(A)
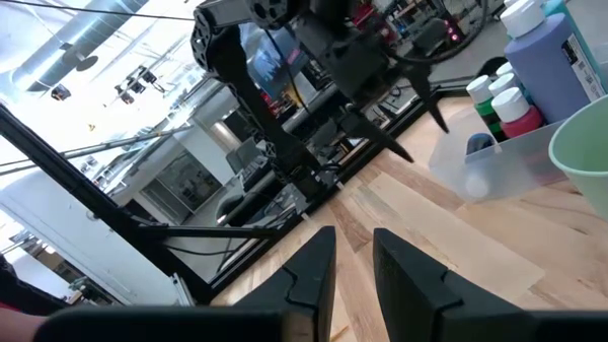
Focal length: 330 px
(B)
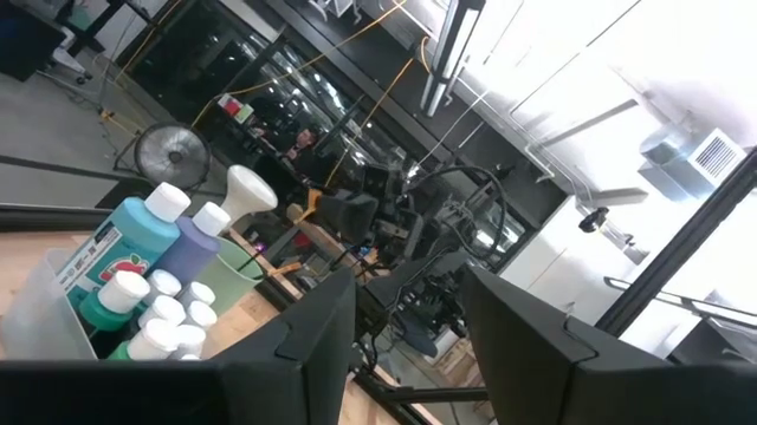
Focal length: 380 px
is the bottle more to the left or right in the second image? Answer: left
